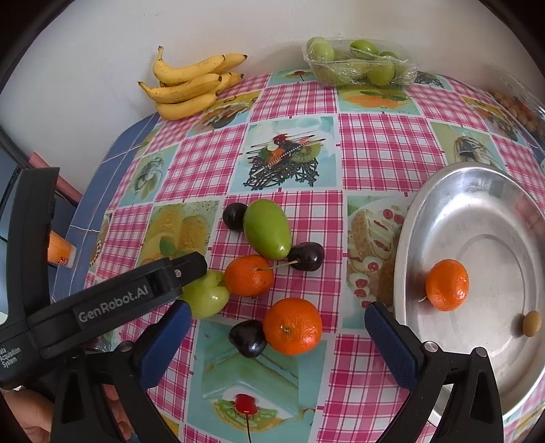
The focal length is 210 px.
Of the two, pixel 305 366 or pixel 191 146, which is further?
pixel 191 146

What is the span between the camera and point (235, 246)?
19.3 cm

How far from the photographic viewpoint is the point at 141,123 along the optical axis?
459 mm

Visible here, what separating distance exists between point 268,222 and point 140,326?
190mm

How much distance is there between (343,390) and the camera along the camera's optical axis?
0.12 metres

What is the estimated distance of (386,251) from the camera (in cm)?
15.2

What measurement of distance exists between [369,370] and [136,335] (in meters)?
0.24

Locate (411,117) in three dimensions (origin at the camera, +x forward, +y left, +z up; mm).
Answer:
(193, -174, 158)

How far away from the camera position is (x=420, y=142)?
0.584 ft

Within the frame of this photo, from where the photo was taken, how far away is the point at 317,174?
198mm

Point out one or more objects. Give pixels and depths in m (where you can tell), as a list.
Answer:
- green mango (267, 229): 0.152 m
- orange cup (58, 250)
- small brown fruit (531, 323)
- steel plate (442, 191): 0.130 m
- green apple-like fruit (206, 294): 0.146 m

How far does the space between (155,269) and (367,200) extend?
170 mm

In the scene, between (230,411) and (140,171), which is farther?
(140,171)

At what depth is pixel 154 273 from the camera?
8.1 cm

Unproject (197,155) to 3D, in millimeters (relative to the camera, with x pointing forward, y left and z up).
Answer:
(270, 114, 123)

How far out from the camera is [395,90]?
222mm

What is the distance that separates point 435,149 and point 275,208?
0.647 feet

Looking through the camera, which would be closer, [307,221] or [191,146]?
[307,221]
